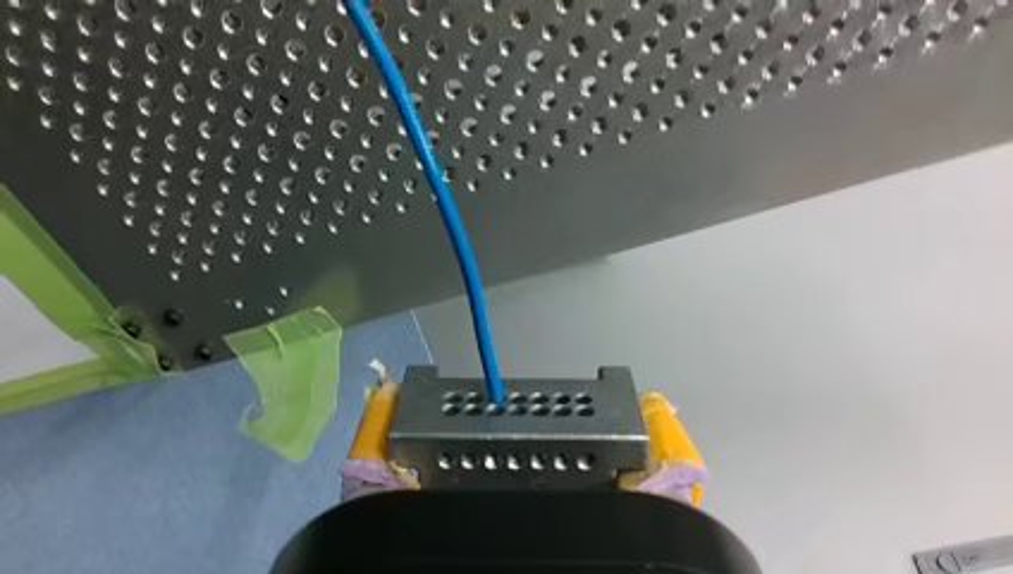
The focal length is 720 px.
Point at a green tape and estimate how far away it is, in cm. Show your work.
Position in the image: (285, 350)
Opposite edges: (280, 318), (303, 458)
Size in pixels = √((303 − 280)² + (458 − 318)²) = 142 px
True size ≈ 8.7 cm
Distance from the camera = focal length × true size / size in pixels = 720 × 8.7 / 142 = 44.1 cm
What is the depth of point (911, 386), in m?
0.536
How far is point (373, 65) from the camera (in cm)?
32.9
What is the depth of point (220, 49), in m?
0.326
